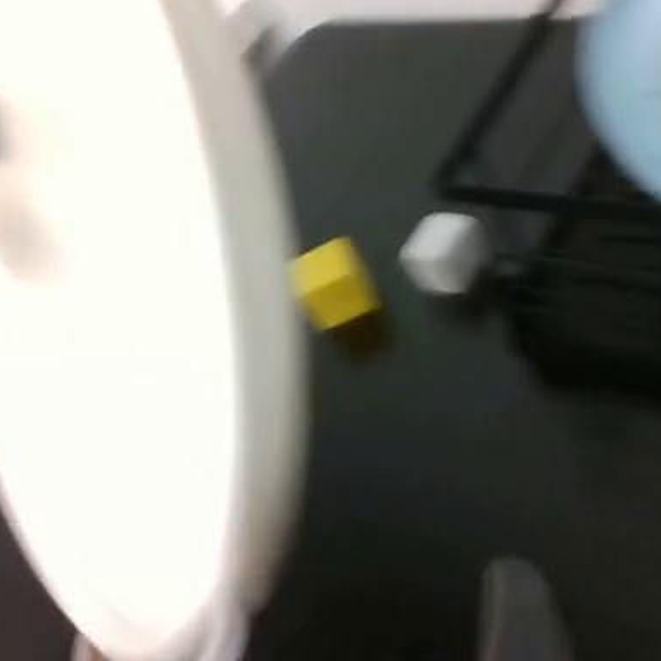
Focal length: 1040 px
Q: Looking at the small white block seen at 444,256, how wide is it? Tell me briefly.
A: It's about 1.8in across.
